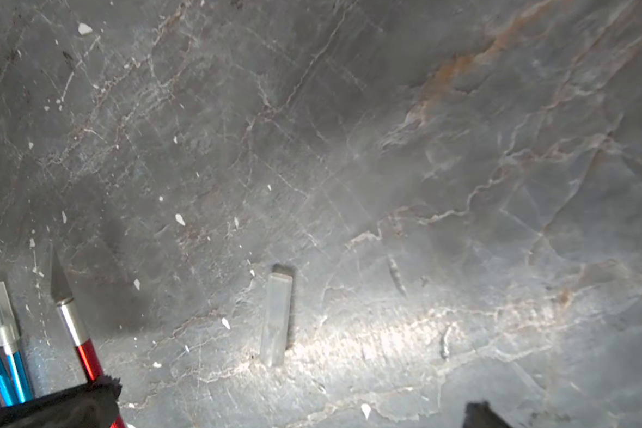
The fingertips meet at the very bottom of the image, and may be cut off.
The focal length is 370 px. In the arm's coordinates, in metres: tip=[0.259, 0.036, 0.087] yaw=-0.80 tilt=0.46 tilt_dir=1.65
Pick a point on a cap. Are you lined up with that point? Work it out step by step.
Cap: pixel (5, 328)
Spot straight below the gripper: (349, 298)
Error right in the image ≈ -0.237 m
Error up in the image ≈ -0.054 m
Image right, in the arm's axes = (cos(yaw), sin(yaw)) = (cos(-0.80), sin(-0.80)) = (0.697, -0.717)
Image up, in the arm's axes = (-sin(yaw), cos(yaw)) = (0.717, 0.697)
Move = error right · image right + error up · image up = -0.237 · (0.697, -0.717) + (-0.054) · (0.717, 0.697) = (-0.204, 0.132) m
Goal = tip + move = (0.259, 0.036) + (-0.204, 0.132) = (0.055, 0.168) m
Distance to move = √((-0.204)² + 0.132²) = 0.243 m
Lined up (within 0.02 m)? 0.243 ≥ 0.02, so no
